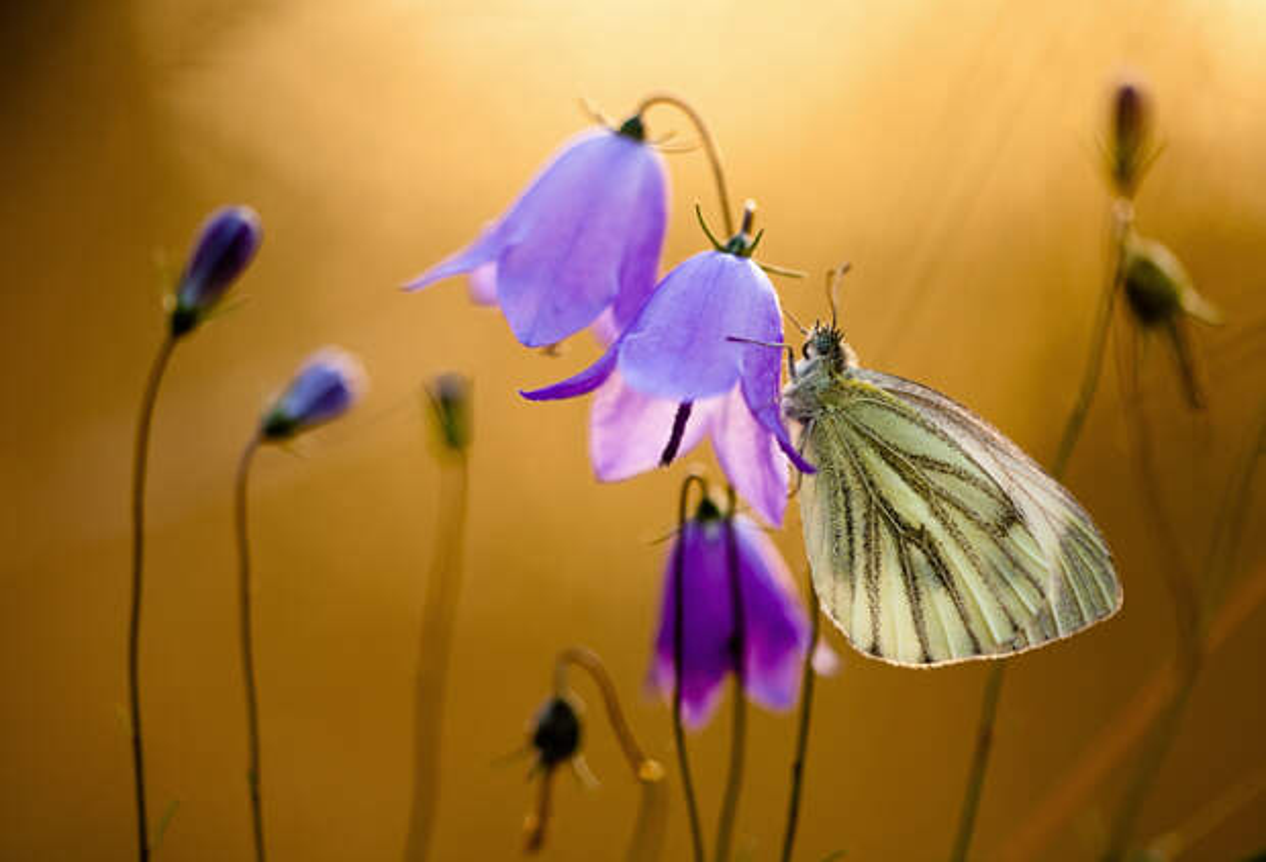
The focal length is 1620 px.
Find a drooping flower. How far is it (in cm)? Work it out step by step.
Pixel: (695, 378)
Endpoints: (670, 460), (748, 211)
Size in the image = √((748 - 670)² + (460 - 211)²) = 261 px
Real size ≈ 1.7 cm
Distance = focal length · real size / size in the image = 1620 · 1.7 / 261 = 10.6 cm
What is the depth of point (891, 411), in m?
0.12
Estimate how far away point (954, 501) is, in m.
0.12
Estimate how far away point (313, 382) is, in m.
0.12
